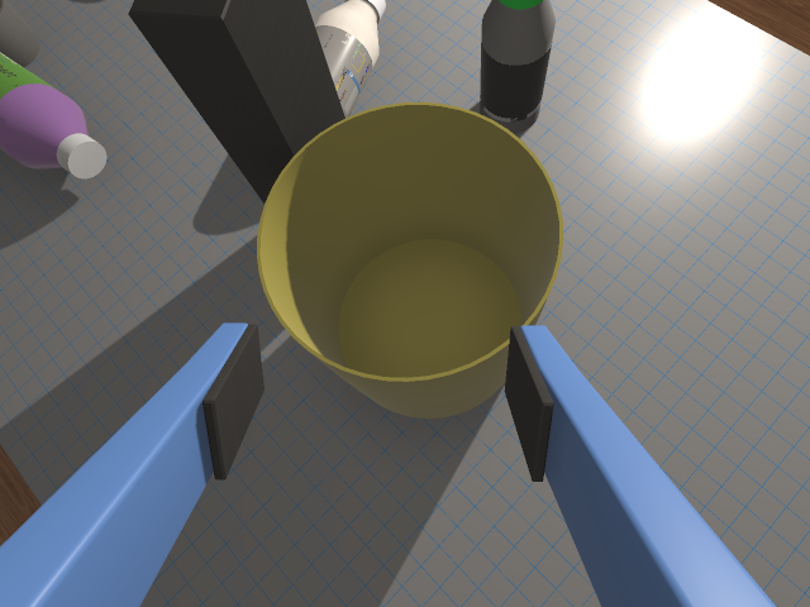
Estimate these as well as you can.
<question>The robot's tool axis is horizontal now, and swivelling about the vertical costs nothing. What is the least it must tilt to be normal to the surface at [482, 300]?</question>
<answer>About 90°</answer>
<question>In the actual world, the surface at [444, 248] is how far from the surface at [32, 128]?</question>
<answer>About 30.8 cm</answer>
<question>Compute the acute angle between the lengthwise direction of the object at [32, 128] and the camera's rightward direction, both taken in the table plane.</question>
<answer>About 36°</answer>
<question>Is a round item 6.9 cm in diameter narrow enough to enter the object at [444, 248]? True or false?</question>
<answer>True</answer>
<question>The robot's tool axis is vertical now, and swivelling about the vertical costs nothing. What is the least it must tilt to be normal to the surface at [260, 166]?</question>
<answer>About 90°</answer>
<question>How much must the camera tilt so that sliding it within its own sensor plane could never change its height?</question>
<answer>About 20°</answer>
